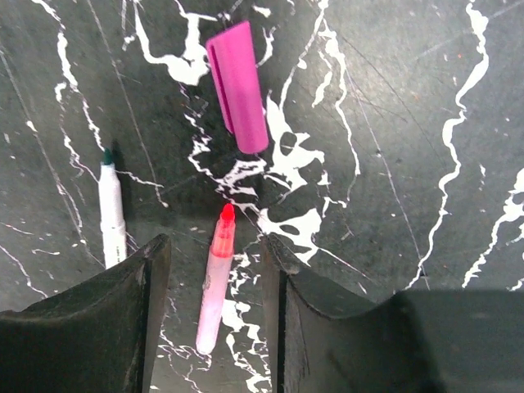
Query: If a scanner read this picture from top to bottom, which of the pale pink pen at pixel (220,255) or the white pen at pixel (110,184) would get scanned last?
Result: the pale pink pen
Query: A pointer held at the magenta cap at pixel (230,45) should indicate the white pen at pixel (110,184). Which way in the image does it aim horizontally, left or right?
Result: left
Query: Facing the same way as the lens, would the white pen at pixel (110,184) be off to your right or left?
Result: left
